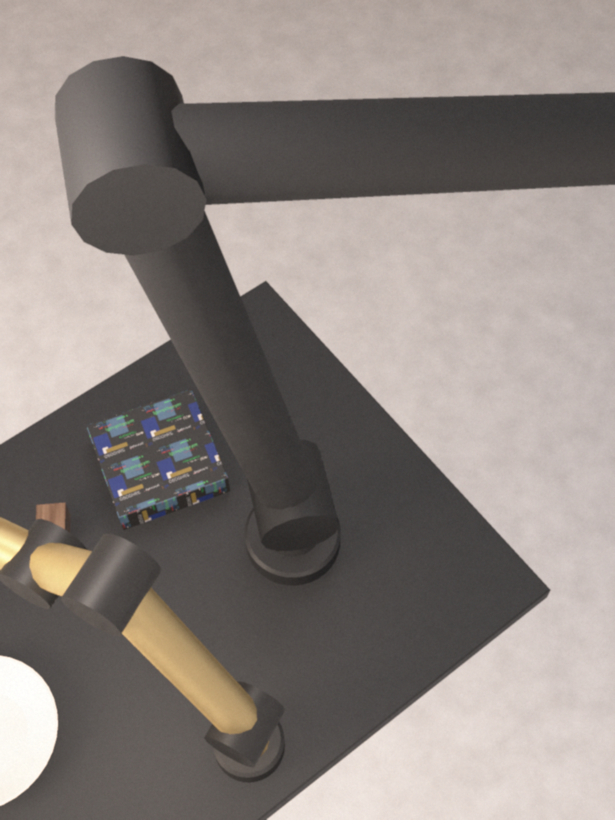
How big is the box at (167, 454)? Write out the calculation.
True size ≈ 13.9 cm
Edge pixels: (105, 477), (211, 439)
Size in the image = √((211 − 105)² + (477 − 439)²) = 113 px
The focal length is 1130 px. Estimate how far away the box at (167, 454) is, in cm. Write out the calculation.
Depth = focal length × true size / size in the image = 1130 × 13.9 / 113 = 139.0 cm
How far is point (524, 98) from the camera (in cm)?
80.5
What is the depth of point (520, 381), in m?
2.460
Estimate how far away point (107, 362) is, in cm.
248.9
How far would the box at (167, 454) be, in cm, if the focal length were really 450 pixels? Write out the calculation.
Depth = focal length × true size / size in the image = 450 × 13.9 / 113 = 55.4 cm
